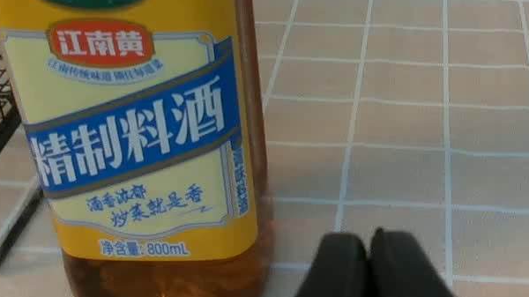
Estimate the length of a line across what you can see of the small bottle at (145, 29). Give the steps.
True span ≈ 7.3 cm
Edge pixels: (1, 42), (252, 20)
Span in the image = √((252 - 1)² + (42 - 20)²) = 252 px
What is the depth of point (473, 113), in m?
0.415
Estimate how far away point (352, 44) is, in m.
0.472
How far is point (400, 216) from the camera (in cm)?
35.3
